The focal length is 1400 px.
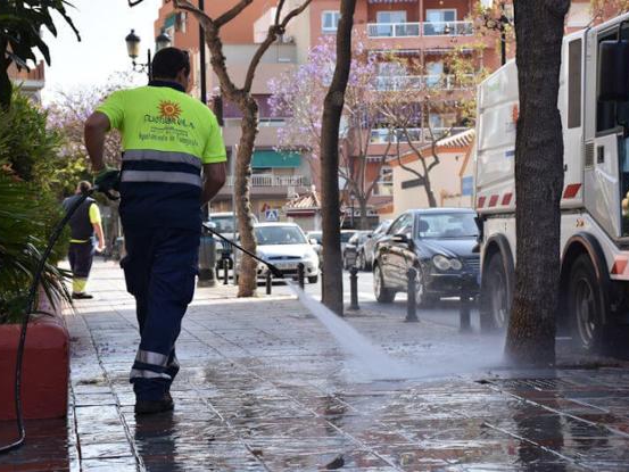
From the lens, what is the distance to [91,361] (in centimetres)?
1116

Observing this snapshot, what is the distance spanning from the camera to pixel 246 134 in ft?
76.5

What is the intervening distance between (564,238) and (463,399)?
4870 mm

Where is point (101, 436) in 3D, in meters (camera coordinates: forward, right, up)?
(6.92, -1.05, -0.99)

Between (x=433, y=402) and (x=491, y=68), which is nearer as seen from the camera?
(x=433, y=402)

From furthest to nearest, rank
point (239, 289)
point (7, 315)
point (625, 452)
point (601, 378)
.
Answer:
point (239, 289) > point (601, 378) > point (7, 315) > point (625, 452)

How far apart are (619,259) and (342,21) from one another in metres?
7.66

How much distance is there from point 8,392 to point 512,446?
2719 millimetres

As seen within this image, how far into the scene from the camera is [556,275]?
33.5 feet

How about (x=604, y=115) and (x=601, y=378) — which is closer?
(x=601, y=378)

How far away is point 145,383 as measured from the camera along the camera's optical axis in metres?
7.66

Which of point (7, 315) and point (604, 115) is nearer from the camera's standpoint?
point (7, 315)

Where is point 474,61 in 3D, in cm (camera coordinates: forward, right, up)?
(7118, 819, 888)

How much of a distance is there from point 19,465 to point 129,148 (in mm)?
2293

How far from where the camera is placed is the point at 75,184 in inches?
884

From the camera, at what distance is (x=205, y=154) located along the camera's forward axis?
8092mm

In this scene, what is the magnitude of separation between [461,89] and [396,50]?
11.5 feet

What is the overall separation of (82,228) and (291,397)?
13.5 meters

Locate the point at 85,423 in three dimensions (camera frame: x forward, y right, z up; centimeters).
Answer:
(737, -120, -99)

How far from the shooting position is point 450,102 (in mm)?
65635

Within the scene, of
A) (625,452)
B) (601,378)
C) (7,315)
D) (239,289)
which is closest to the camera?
(625,452)

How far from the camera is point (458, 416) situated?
24.3ft

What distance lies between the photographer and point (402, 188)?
6940cm
